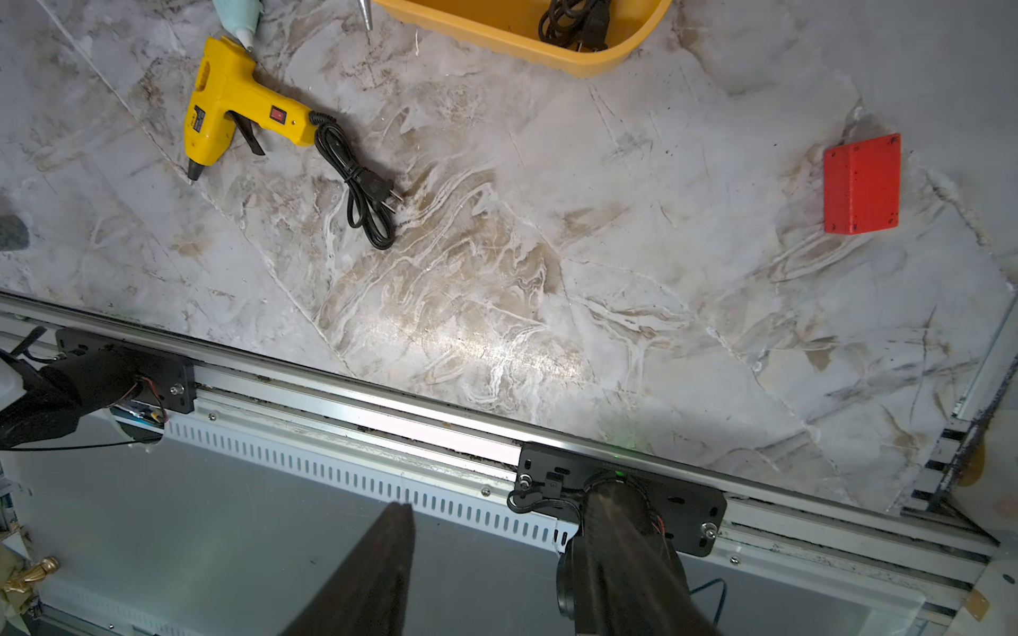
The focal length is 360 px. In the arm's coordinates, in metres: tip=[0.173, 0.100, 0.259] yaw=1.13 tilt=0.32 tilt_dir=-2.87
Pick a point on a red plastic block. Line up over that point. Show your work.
Red plastic block: pixel (860, 166)
Spot straight below the gripper: (561, 313)
Gap right in the picture ≈ 0.198 m
Gap up in the picture ≈ 0.112 m
Picture right, in the arm's axes = (cos(yaw), sin(yaw)) = (cos(1.13), sin(1.13)) = (0.427, 0.904)
Picture up, in the arm's axes = (-sin(yaw), cos(yaw)) = (-0.904, 0.427)
Move = gap right * picture right + gap up * picture up = 0.198 * (0.427, 0.904) + 0.112 * (-0.904, 0.427) = (-0.017, 0.227) m
New position = tip + move = (0.173, 0.100) + (-0.017, 0.227) = (0.156, 0.327) m
Length of the move = sqrt((-0.017)^2 + 0.227^2) = 0.228 m
Lined up already (within 0.02 m)? 0.228 >= 0.02, so no
